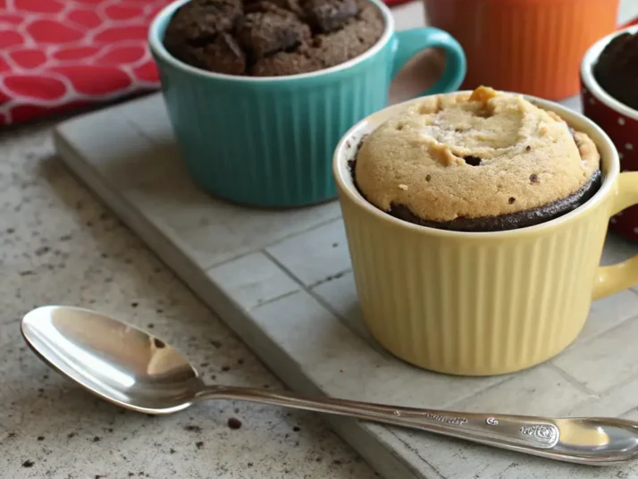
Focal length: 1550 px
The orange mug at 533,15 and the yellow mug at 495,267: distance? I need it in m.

approx. 0.167 metres

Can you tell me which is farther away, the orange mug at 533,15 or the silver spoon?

the orange mug

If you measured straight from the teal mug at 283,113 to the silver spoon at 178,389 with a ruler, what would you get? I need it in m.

approx. 0.111 metres

